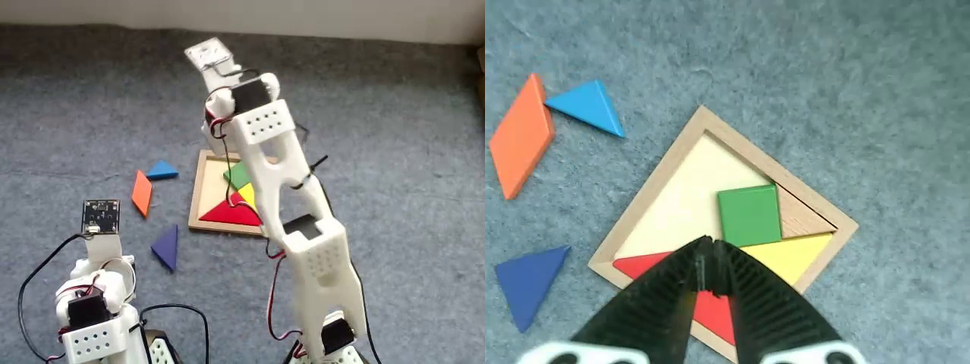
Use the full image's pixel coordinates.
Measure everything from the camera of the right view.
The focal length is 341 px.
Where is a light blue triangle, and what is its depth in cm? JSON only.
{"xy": [587, 106], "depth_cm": 19.3}
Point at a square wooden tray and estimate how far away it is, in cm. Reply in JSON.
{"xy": [653, 190], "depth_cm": 20.4}
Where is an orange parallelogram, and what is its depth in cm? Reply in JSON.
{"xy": [520, 136], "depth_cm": 19.6}
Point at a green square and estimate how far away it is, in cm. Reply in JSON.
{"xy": [749, 217], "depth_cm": 20.5}
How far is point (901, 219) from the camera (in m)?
0.22
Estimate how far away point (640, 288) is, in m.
0.10
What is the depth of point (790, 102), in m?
0.20
